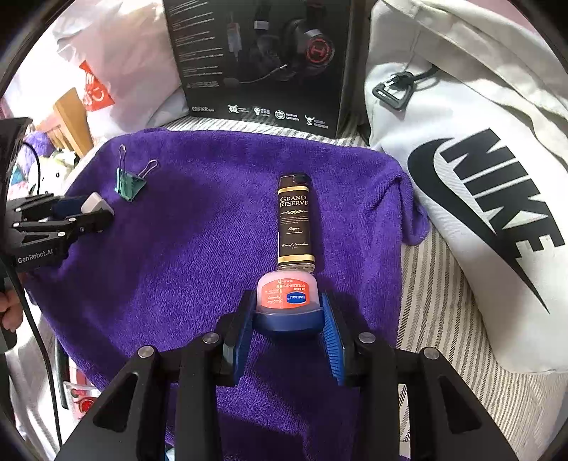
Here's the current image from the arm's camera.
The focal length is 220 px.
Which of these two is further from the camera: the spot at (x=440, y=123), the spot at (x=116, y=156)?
spot at (x=116, y=156)

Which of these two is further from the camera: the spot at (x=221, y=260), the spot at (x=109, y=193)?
spot at (x=109, y=193)

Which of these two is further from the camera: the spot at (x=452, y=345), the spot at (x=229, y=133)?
spot at (x=229, y=133)

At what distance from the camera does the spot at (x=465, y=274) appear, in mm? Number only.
125

